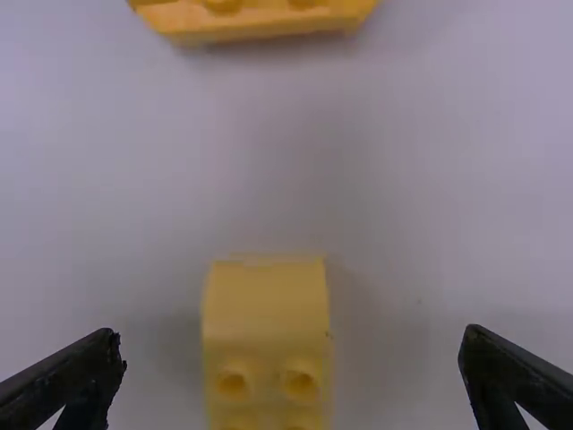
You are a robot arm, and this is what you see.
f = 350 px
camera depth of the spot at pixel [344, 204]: 9.8 centimeters
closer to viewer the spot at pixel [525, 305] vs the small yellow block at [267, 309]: the small yellow block at [267, 309]
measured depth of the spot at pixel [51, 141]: 9.4 centimeters
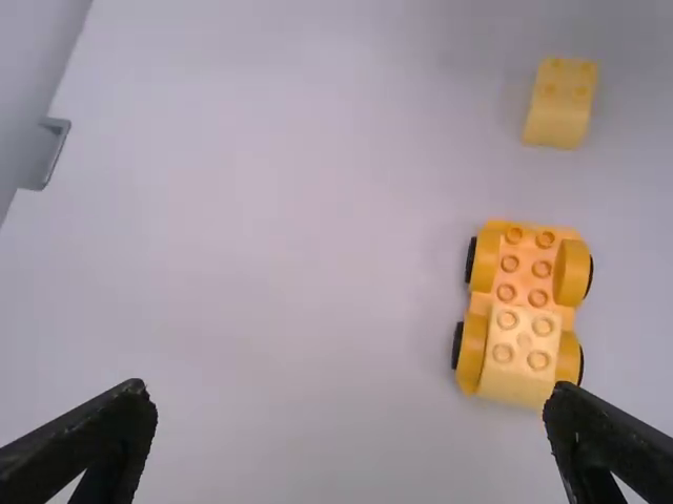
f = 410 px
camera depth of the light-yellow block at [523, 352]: 19.3 centimeters
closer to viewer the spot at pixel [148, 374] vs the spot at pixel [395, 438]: the spot at pixel [395, 438]
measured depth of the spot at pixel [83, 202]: 32.4 centimeters
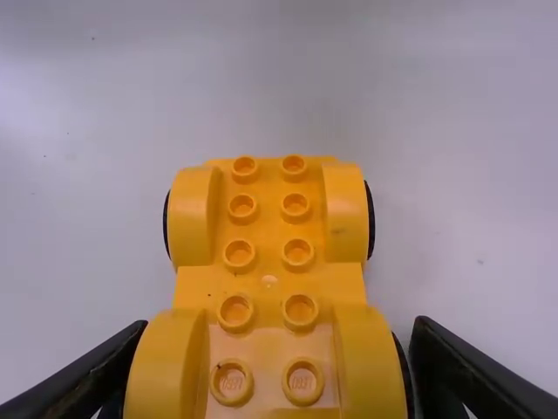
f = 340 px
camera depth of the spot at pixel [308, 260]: 8.9 centimeters
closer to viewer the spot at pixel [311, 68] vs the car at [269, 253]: the car at [269, 253]
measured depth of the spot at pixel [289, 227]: 9.8 centimeters
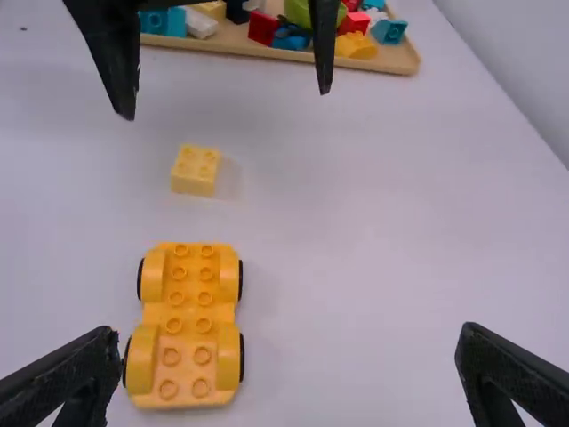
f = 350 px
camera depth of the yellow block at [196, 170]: 26.5 centimeters
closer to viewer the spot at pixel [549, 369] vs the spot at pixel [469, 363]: the spot at pixel [549, 369]
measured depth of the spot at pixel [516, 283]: 28.4 centimeters
